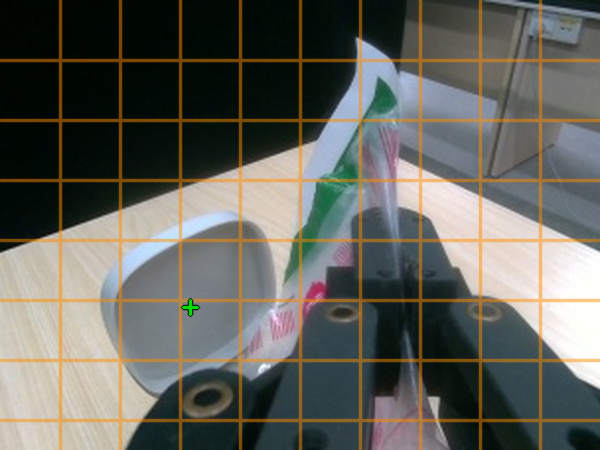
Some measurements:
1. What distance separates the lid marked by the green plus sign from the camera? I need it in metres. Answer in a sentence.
The camera is 0.19 m from the lid marked by the green plus sign.
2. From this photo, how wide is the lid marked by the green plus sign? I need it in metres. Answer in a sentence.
It measures about 0.08 m.
